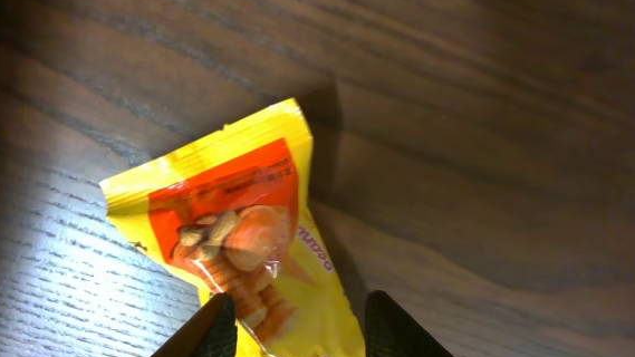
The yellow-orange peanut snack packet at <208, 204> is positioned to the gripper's left.
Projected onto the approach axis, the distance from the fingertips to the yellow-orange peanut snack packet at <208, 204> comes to 2 cm.
